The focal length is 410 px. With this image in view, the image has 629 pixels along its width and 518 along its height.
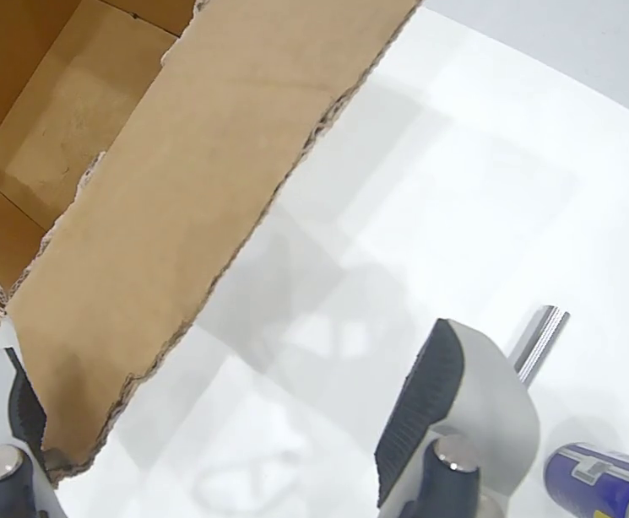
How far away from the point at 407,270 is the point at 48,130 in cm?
36.7

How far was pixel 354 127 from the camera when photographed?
1.106 feet

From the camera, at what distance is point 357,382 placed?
293 mm

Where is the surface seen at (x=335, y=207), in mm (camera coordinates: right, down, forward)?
(14, -36, 325)

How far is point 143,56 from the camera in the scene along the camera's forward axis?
1.253 feet

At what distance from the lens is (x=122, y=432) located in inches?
12.00

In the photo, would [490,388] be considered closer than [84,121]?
Yes

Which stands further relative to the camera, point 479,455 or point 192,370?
point 192,370

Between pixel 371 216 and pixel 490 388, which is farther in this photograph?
pixel 371 216

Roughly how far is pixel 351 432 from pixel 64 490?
10.01 inches

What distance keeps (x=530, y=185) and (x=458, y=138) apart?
0.197ft

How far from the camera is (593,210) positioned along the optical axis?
310 mm

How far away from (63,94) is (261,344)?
32.5 centimetres

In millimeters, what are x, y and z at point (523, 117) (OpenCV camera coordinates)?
(149, -100, 328)

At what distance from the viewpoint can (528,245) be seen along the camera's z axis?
1.004ft

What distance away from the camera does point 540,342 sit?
28.2 cm

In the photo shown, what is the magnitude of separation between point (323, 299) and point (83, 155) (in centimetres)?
26.7

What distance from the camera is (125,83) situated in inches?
14.83

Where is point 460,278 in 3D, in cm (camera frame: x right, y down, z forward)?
(10.0, 1.7, 30.2)

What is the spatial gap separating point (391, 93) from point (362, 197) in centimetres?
8.8

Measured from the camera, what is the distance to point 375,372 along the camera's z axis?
0.29m
